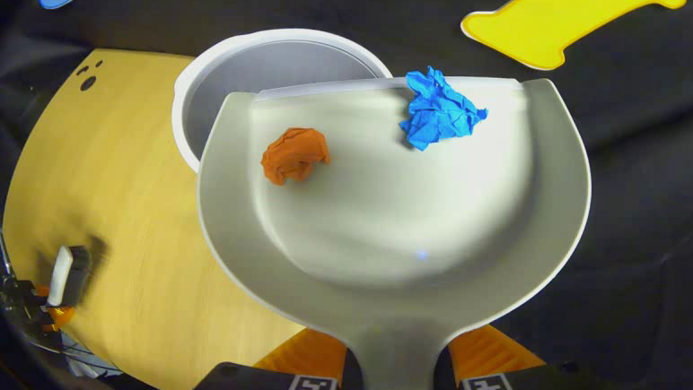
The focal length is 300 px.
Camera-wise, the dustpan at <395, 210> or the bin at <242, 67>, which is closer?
The dustpan is closer.

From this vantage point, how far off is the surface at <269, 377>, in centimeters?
About 7.4 cm from the camera.

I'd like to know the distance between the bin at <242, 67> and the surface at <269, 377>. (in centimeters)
Around 35.2 cm.

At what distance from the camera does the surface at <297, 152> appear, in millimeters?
Depth: 176 mm.

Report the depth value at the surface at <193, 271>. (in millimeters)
411 mm from the camera.

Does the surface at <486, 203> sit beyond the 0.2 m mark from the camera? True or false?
False

